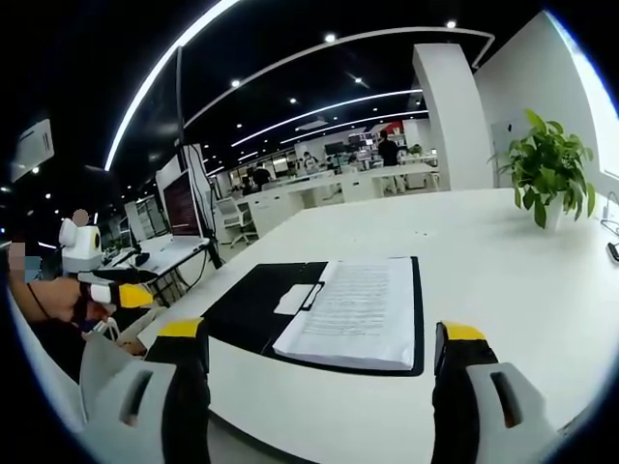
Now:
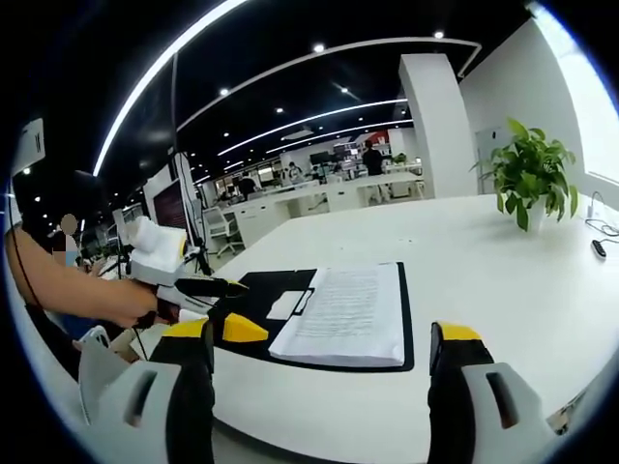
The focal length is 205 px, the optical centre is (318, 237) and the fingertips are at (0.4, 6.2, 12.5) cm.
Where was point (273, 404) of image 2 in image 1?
[275, 404]
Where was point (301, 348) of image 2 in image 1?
[307, 346]
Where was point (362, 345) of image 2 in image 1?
[370, 346]
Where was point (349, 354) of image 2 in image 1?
[356, 355]
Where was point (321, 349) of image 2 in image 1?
[328, 348]
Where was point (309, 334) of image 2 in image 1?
[316, 332]
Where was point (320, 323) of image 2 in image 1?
[328, 320]
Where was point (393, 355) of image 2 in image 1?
[403, 358]
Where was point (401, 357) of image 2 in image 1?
[411, 360]
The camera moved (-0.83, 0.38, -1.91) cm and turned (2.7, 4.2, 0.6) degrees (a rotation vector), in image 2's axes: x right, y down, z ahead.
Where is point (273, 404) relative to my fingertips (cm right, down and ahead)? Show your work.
Same point in image 1: (275, 404)
Lens distortion: large, but it mostly cancels out here
With the camera's turn undone = (275, 404) rotated by (-2.7, -4.2, -0.6) degrees = (259, 425)
Shift in y = 425 - 404 = 21 px
Pixels from centre = 425 - 237 = 188 px
Depth = (focal length · move down - pixels from centre · move ahead) / shift = (205 · 0.38 - 188 · (-1.91)) / 21 = (77.9 - (-359.08)) / 21 = 436.98 / 21 = 20.8 cm
Right of the camera ≈ -6.2 cm
Down from the camera ≈ 23.3 cm
From the fingertips = (right, down, depth) - fingertips = (-6.2, 23.3, 20.8) - (0.4, 6.2, 12.5) = (-6.6, 17.1, 8.3) cm
Would the fingertips close on that exact spot? no
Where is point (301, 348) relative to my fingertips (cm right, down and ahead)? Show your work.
Same point in image 1: (307, 346)
Lens distortion: too large to triangulate
Depth by eye ≈ 29.3 cm
Right of the camera ≈ -2.7 cm
Down from the camera ≈ 17.9 cm
From the fingertips = (right, down, depth) - fingertips = (-2.7, 17.9, 29.3) - (0.4, 6.2, 12.5) = (-3.1, 11.7, 16.8) cm
Would the fingertips close on that exact spot? no
